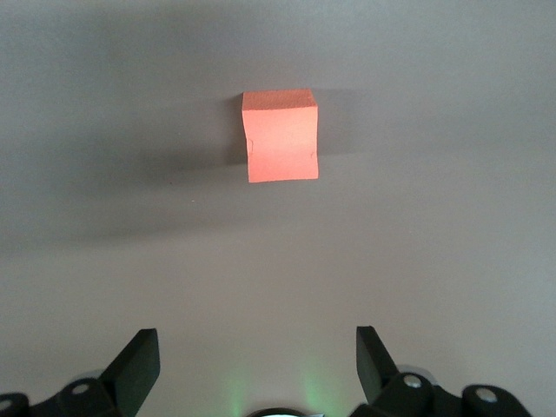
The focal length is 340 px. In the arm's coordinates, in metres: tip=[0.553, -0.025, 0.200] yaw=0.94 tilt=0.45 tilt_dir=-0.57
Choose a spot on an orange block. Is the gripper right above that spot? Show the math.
Orange block: at (281, 117)
Going straight down, the gripper lands at: (259, 185)
Error right in the picture ≈ 0.019 m
Error up in the picture ≈ 0.059 m
Picture right, in the arm's axes = (cos(yaw), sin(yaw)) = (cos(0.94), sin(0.94)) = (0.590, 0.808)
Picture up, in the arm's axes = (-sin(yaw), cos(yaw)) = (-0.808, 0.590)
Move = error right × picture right + error up × picture up = 0.019 × (0.590, 0.808) + 0.059 × (-0.808, 0.590) = (-0.036, 0.050) m
Goal = tip + move = (0.553, -0.025) + (-0.036, 0.050) = (0.517, 0.025) m
Length of the move = √((-0.036)² + 0.050²) = 0.062 m
Lined up (within 0.02 m)? 0.062 ≥ 0.02, so no
